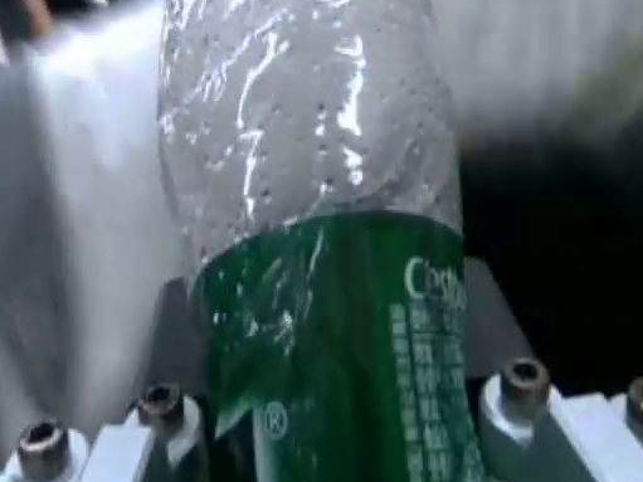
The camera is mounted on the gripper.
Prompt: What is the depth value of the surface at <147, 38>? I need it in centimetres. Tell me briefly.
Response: From the viewpoint of this photo, the surface at <147, 38> is 48.4 centimetres away.

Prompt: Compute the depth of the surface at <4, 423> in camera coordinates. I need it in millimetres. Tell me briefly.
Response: The surface at <4, 423> sits 432 millimetres from the camera.

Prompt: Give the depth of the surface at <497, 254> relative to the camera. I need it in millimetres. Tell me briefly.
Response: Seen from the camera, the surface at <497, 254> lies at a depth of 680 millimetres.

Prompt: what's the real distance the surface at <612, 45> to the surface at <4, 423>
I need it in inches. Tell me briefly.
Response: The surface at <4, 423> lies at a distance from the surface at <612, 45> of about 24.1 inches.

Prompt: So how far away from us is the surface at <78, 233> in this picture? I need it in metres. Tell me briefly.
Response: The distance from the camera to the surface at <78, 233> is 0.449 metres.

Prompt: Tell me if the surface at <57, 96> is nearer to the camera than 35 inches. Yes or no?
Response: Yes

